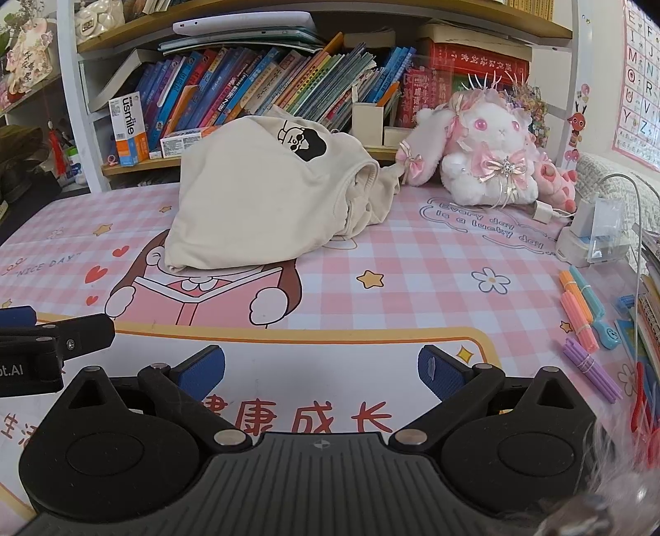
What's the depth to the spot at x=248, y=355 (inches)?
8.7 inches
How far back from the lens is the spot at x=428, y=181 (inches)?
17.9 inches
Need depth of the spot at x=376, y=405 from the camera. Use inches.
7.4 inches
